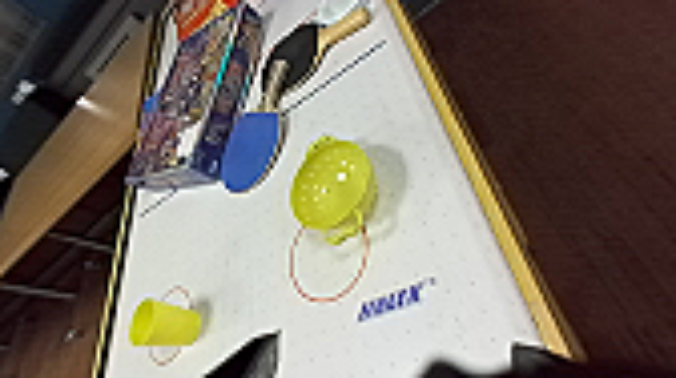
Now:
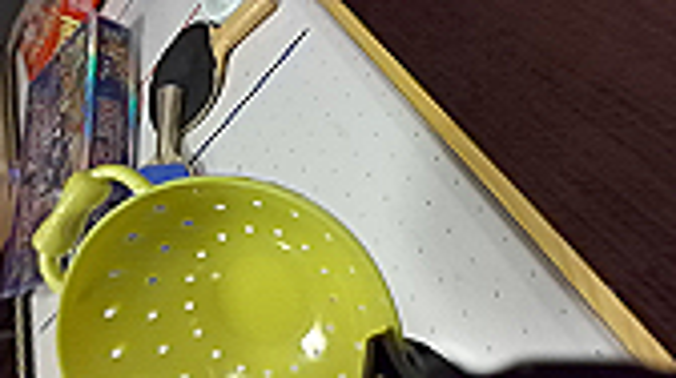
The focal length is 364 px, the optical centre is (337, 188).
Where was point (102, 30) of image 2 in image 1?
[245, 14]
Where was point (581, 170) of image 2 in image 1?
[603, 223]
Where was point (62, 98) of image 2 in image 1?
[204, 55]
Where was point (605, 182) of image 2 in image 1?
[623, 239]
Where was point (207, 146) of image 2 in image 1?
[296, 105]
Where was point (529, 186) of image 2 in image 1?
[552, 226]
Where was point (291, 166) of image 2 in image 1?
[348, 126]
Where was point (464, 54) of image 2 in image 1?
[527, 99]
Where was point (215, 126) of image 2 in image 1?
[304, 93]
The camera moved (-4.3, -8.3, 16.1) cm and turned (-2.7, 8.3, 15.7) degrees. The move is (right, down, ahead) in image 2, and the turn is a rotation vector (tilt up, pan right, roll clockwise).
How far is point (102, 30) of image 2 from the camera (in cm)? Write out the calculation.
Same point in image 1: (245, 14)
Lens distortion: small
With the camera's turn undone = (245, 14) rotated by (2.7, -8.3, -15.7) degrees = (133, 23)
Parallax in x = 133 - 102 = 31 px
Pixels from centre = 133 - 337 = -204 px
Depth = (focal length * move right - pixels from centre * move ahead) / parallax = (364 * (-4.3) - (-204) * 16.1) / 31 = (-1565.2 - (-3284.4)) / 31 = 1719.2 / 31 = 55.5 cm
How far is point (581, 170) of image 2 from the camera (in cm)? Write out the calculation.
Same point in image 1: (603, 223)
Lens distortion: small
With the camera's turn undone = (603, 223) rotated by (2.7, -8.3, -15.7) degrees = (527, 144)
Parallax in x = 527 - 581 = -54 px
Pixels from centre = 527 - 337 = 190 px
Depth = (focal length * move right - pixels from centre * move ahead) / parallax = (364 * (-4.3) - 190 * 16.1) / (-54) = (-1565.2 - 3059) / (-54) = -4624.2 / (-54) = 85.6 cm
